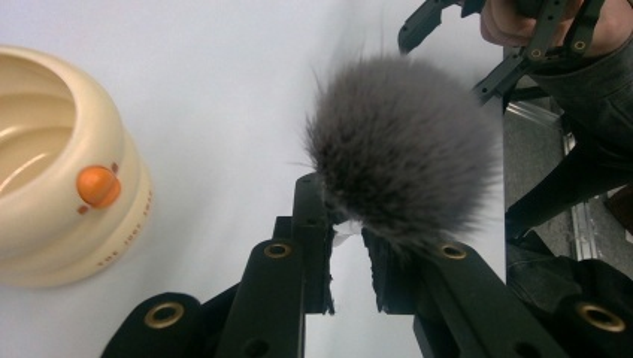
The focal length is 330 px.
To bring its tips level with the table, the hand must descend 5.3 inches.
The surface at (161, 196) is 0.0 inches above the table.
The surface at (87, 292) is 0.0 inches above the table.
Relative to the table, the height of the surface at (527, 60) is 4.8 inches.
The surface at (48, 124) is 1.6 inches above the table.
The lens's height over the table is 9.3 inches.
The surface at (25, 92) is 2.7 inches above the table.
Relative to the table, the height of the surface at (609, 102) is 2.3 inches.
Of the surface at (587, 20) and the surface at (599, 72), the surface at (587, 20) is higher.
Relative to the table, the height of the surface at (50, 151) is 0.7 inches.
